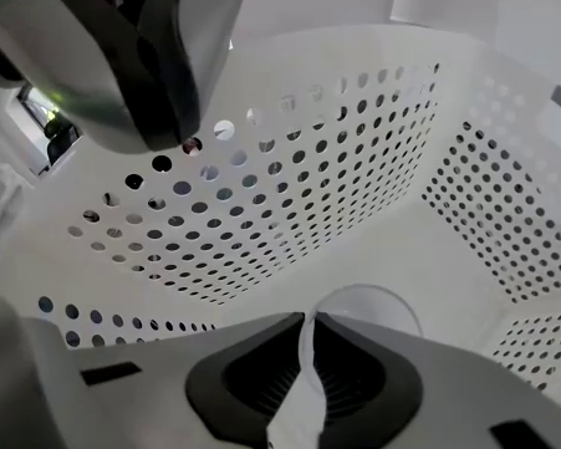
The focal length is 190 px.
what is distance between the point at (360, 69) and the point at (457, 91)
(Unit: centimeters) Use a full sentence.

A string stretched from the point at (360, 69) to the point at (457, 91) would measure 11.8 centimetres.

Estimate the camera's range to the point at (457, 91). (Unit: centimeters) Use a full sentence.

From the lens, the point at (457, 91) is about 10.1 centimetres away.

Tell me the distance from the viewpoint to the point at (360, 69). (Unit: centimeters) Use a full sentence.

Relative to the camera, the point at (360, 69) sits at a depth of 8.0 centimetres.

